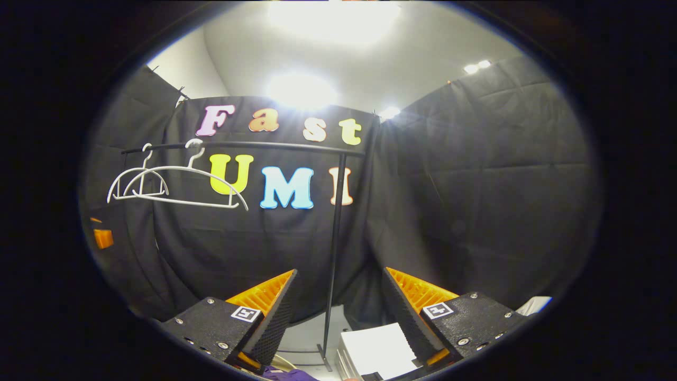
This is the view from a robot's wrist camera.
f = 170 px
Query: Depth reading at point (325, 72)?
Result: 6.8 ft or so.
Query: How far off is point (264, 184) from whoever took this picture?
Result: Roughly 3.3 ft from the viewpoint.
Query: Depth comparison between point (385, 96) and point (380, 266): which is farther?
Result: The more distant is point (385, 96).
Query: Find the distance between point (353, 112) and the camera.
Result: It's about 4.3 ft away.
